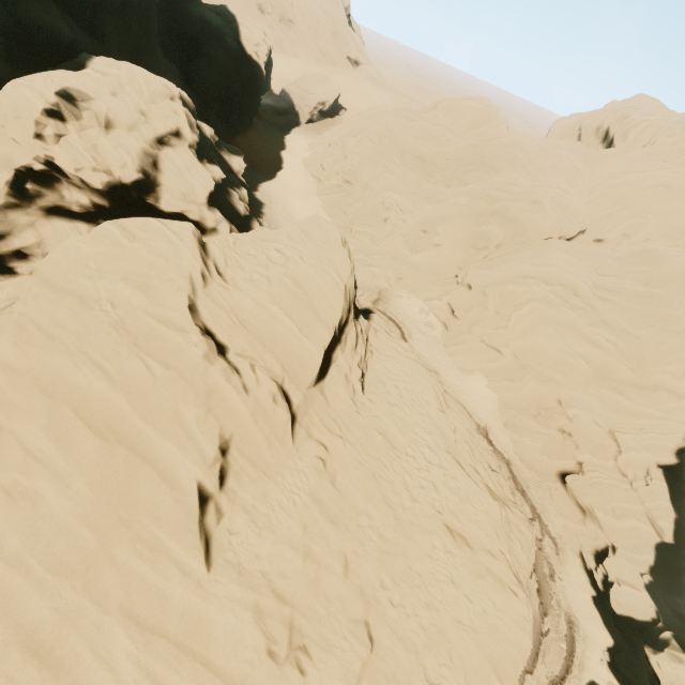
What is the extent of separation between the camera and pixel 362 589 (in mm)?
10570

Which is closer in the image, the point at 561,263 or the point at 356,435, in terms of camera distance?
the point at 356,435

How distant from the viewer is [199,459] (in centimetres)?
974

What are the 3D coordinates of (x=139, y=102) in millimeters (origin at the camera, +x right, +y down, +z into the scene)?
(-14018, -16607, 23672)

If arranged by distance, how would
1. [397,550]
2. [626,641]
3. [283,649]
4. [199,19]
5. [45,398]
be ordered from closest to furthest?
1. [283,649]
2. [45,398]
3. [397,550]
4. [626,641]
5. [199,19]

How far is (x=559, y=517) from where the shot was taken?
22.8 m

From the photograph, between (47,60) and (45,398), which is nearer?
(45,398)

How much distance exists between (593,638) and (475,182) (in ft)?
118

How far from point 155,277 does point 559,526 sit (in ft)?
89.2

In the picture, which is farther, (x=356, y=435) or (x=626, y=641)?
(x=626, y=641)

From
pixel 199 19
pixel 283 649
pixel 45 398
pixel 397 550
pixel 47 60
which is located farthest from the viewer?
pixel 199 19

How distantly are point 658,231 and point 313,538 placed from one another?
38436mm

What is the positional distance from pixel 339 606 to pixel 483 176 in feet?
123

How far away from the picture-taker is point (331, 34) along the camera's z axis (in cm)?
7294

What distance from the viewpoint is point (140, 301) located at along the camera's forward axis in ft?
35.9

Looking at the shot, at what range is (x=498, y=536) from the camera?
14664 millimetres

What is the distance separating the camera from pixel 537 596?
1994cm

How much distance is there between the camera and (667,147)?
3291 cm

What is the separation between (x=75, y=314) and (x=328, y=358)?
29.5 feet

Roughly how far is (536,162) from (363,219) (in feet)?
65.7

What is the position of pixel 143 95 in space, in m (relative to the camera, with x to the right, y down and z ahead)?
(-13.99, -17.39, 24.14)

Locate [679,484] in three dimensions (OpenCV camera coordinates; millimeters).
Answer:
(19027, 8016, 19359)

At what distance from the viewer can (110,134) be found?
21266 millimetres
